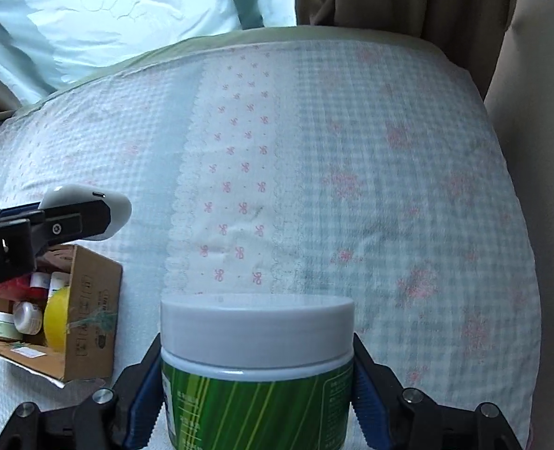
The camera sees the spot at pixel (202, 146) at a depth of 426 millimeters.
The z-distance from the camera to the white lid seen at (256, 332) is 67 millimeters.
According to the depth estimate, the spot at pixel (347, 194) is 362 millimeters from the camera.
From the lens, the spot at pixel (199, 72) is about 506 millimeters away.
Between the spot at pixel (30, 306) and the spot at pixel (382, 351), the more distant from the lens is the spot at pixel (30, 306).
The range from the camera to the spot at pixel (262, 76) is 472 millimeters.
